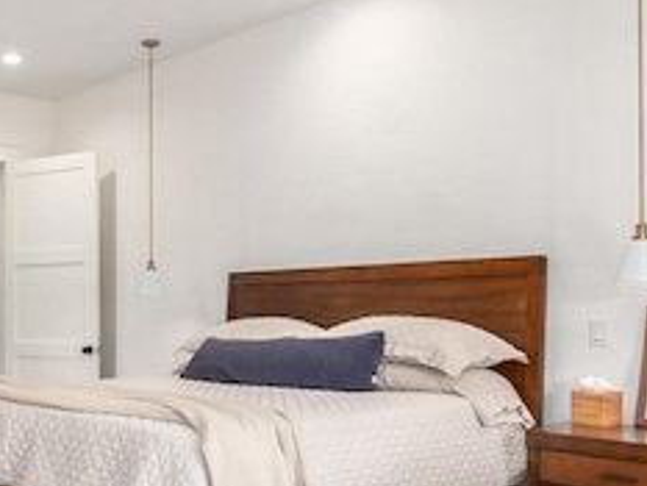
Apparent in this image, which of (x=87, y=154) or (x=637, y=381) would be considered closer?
(x=637, y=381)

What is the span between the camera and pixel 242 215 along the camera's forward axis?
5079 mm

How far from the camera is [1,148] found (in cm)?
595

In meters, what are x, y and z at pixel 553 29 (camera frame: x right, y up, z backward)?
(0.95, 0.92, -4.02)

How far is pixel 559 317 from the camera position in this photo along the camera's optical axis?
3936 mm

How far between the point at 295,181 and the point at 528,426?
6.26ft

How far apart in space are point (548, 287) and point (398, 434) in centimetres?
129

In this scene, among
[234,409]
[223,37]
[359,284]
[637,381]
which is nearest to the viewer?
[234,409]

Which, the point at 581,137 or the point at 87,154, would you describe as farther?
the point at 87,154

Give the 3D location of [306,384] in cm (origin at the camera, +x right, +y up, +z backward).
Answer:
(-9, -62, -364)

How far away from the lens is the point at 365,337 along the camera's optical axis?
370cm

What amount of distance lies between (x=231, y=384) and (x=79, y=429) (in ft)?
4.45

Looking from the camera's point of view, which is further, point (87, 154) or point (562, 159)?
point (87, 154)

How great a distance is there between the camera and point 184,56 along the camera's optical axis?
5475 millimetres

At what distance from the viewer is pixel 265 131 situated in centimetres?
502

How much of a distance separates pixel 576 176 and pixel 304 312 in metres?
1.48

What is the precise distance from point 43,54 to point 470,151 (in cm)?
282

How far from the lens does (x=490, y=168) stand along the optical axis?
13.7 ft

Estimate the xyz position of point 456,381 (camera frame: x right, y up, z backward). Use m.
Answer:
(0.52, -0.59, -3.64)

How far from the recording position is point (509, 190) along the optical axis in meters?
4.11

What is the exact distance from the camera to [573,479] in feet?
10.6

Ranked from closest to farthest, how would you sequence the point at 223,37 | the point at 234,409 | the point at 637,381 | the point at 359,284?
the point at 234,409 → the point at 637,381 → the point at 359,284 → the point at 223,37

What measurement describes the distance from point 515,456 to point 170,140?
10.0ft
